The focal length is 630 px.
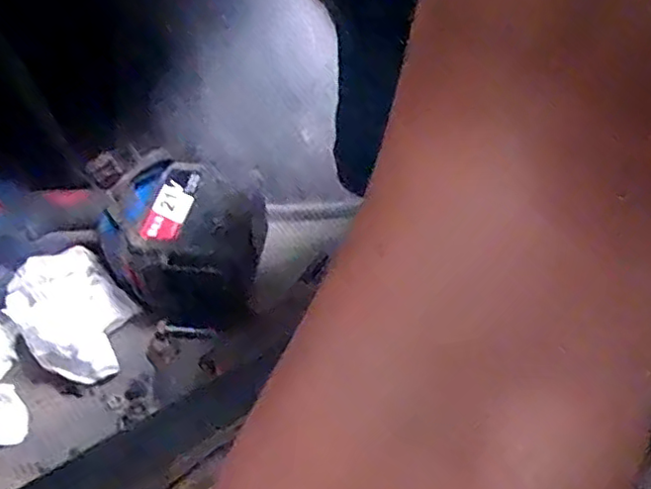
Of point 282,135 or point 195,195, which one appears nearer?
point 195,195

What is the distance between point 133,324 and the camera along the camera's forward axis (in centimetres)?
51.1

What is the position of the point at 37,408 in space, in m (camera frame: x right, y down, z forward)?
(-0.215, 0.122, 0.477)

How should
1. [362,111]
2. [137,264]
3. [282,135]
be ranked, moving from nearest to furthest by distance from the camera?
[362,111] < [137,264] < [282,135]

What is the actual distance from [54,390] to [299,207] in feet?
0.812

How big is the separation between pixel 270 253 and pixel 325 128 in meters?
0.136

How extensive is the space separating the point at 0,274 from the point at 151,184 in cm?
14.2

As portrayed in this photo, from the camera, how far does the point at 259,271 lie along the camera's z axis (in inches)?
21.66

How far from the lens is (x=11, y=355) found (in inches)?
19.40

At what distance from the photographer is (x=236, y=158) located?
0.543 m

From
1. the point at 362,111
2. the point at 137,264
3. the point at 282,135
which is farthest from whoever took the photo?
the point at 282,135

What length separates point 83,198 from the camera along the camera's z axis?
52.0cm

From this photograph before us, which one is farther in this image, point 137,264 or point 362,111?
point 137,264

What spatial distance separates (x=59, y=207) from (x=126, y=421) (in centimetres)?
17.8

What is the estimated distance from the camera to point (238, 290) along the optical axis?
540 millimetres

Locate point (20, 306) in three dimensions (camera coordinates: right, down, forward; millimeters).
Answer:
(-234, 48, 495)

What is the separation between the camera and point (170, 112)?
598mm

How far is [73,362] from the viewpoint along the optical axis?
1.557 ft

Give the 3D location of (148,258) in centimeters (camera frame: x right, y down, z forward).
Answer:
(-13.2, 1.1, 47.8)

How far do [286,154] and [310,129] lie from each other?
0.034m

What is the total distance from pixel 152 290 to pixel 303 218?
150 mm

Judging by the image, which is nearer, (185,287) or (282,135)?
(185,287)

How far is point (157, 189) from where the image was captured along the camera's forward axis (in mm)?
505
